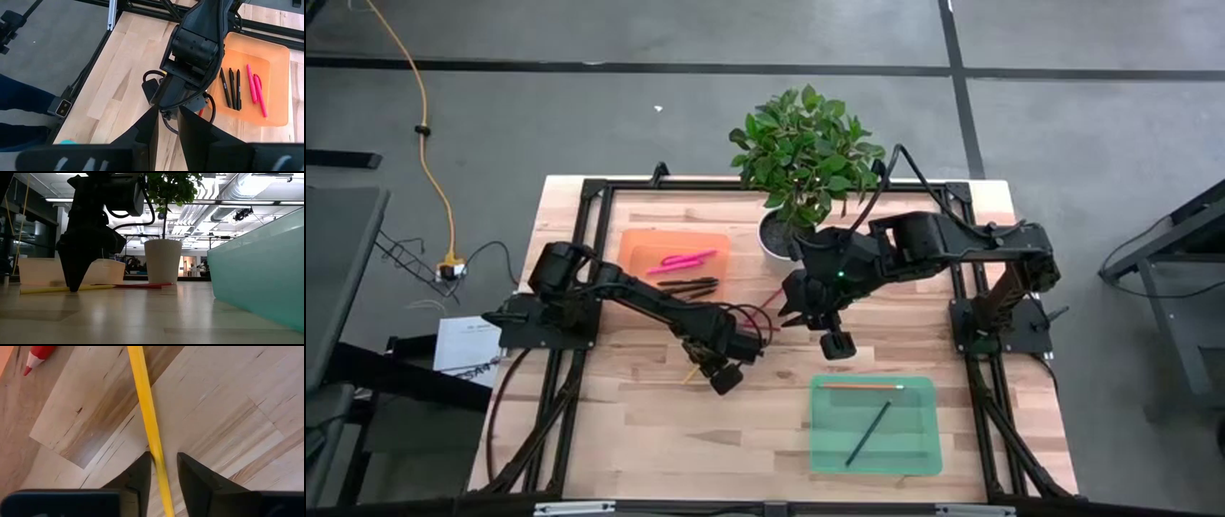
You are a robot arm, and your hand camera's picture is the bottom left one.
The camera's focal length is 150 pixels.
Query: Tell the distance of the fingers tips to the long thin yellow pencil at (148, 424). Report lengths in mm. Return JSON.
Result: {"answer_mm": 32}
